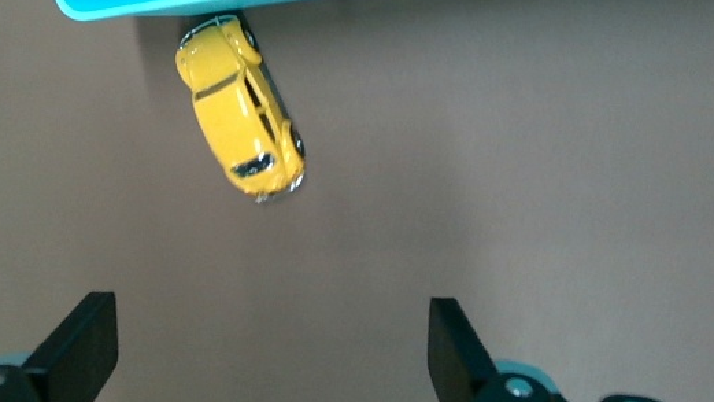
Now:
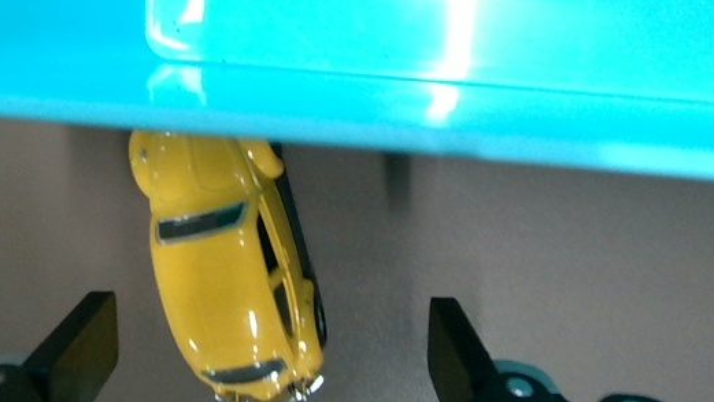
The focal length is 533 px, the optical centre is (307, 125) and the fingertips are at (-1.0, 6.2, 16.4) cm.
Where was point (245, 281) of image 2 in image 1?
[242, 112]
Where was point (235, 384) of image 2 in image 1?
[251, 176]
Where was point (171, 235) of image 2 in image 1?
[203, 95]
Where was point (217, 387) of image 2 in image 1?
[242, 181]
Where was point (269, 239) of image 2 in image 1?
[254, 91]
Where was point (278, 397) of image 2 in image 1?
[280, 189]
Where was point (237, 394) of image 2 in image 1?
[256, 186]
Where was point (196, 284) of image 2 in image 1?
[217, 116]
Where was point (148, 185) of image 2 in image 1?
[188, 78]
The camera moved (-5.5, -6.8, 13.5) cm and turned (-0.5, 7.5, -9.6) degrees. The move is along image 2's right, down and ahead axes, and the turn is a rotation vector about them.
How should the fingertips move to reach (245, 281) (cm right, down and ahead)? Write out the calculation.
Same point in image 1: (242, 112)
Lens distortion: small
With the camera's turn undone = (242, 112) rotated by (0.5, -7.5, 9.6) degrees = (174, 90)
Disparity in y = 90 - 281 = -191 px
Pixels from centre = 90 - 125 = -35 px
Depth = (focal length × move down - pixels from centre × move ahead) / disparity = (533 × (-6.8) - (-35) × 13.5) / (-191) = (-3624.4 - (-472.5)) / (-191) = -3151.9 / (-191) = 16.5 cm
Right of the camera = (x - centre x) × depth / focal length = (245 - 307) × 16.5 / 533 = -1.9 cm
Down from the camera = (y - centre y) × depth / focal length = (281 - 125) × 16.5 / 533 = 4.8 cm
Offset = (right, down, depth) - fingertips = (-1.9, 4.8, 16.5) - (-1.0, 6.2, 16.4) = (-0.9, -1.4, 0.1) cm
Between the fingers? maybe
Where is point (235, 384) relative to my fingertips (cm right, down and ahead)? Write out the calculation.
Same point in image 1: (251, 176)
Lens distortion: small
With the camera's turn undone = (251, 176) rotated by (0.5, -7.5, 9.6) degrees = (172, 156)
Disparity in y = 156 - 384 = -228 px
Pixels from centre = 156 - 125 = 31 px
Depth = (focal length × move down - pixels from centre × move ahead) / disparity = (533 × (-6.8) - 31 × 13.5) / (-228) = (-3624.4 - 418.5) / (-228) = -4042.9 / (-228) = 17.7 cm
Right of the camera = (x - centre x) × depth / focal length = (235 - 307) × 17.7 / 533 = -2.4 cm
Down from the camera = (y - centre y) × depth / focal length = (384 - 125) × 17.7 / 533 = 8.6 cm
Offset = (right, down, depth) - fingertips = (-2.4, 8.6, 17.7) - (-1.0, 6.2, 16.4) = (-1.4, 2.4, 1.3) cm
Between the fingers? no
